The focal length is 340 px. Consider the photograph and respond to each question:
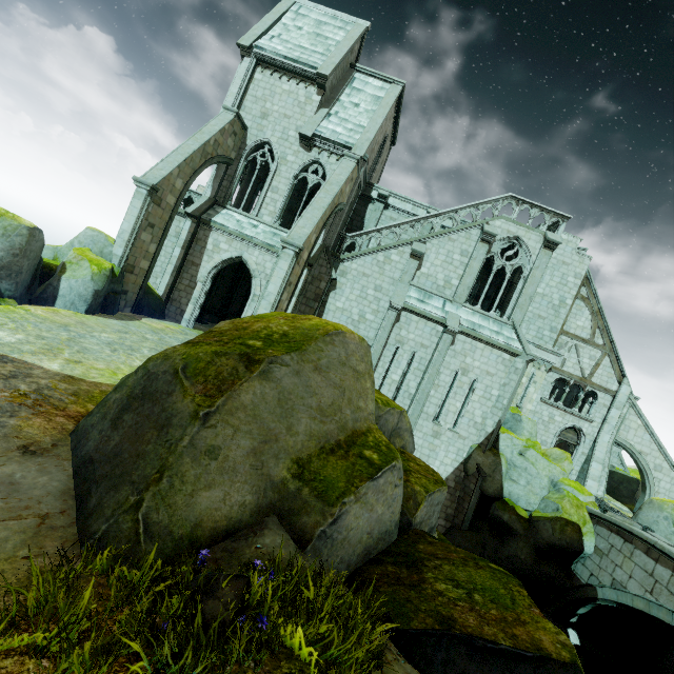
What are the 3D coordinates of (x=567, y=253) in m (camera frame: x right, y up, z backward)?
(14.25, 5.19, -20.88)

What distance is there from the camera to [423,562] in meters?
5.63

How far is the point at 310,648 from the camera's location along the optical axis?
279 cm

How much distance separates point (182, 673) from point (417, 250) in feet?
59.6

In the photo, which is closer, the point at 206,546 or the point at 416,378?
the point at 206,546

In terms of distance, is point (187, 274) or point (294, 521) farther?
point (187, 274)

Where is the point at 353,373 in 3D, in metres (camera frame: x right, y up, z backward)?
(0.34, -0.77, -7.12)

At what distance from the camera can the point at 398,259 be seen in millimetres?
19156

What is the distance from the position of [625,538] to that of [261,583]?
52.5 feet

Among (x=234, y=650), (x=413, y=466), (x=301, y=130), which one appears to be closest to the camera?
(x=234, y=650)

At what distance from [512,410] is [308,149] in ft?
61.1

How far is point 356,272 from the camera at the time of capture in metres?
19.3

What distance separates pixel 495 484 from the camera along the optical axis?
1700 cm

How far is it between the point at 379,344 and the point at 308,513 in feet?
43.6

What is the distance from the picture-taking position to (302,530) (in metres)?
4.67

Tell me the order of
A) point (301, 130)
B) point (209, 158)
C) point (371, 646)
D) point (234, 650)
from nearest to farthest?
point (234, 650) < point (371, 646) < point (209, 158) < point (301, 130)

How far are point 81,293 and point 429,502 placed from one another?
13.5 m

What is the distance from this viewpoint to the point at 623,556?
12617 millimetres

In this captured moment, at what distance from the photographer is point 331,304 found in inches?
766

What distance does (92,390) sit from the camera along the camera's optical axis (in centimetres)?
715

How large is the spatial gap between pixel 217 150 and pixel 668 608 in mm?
25651

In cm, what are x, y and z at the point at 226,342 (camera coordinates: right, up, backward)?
(-205, -11, -628)
